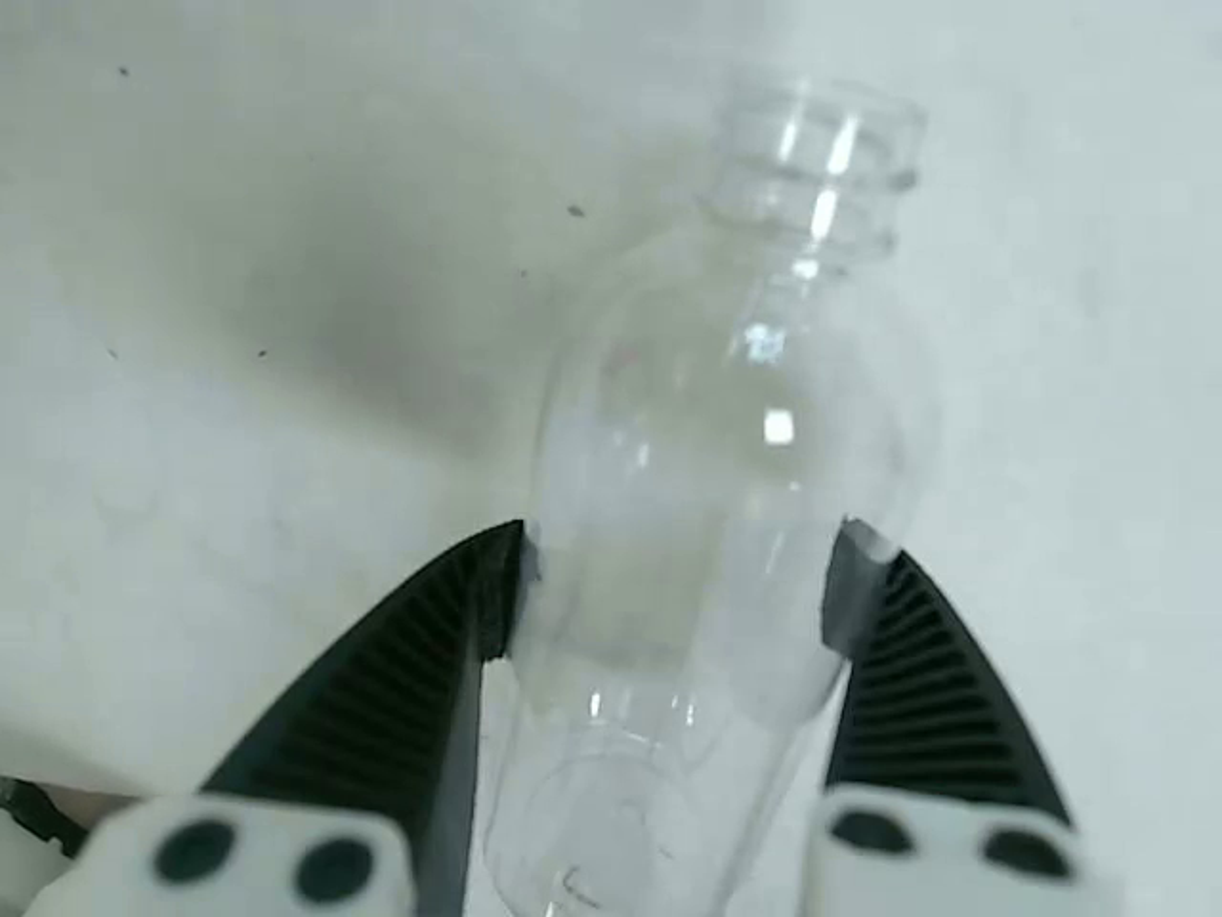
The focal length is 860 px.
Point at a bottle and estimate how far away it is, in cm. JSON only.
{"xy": [736, 421], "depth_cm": 12.2}
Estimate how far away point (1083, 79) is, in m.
0.098
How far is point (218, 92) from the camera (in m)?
0.115
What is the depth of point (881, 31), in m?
0.099
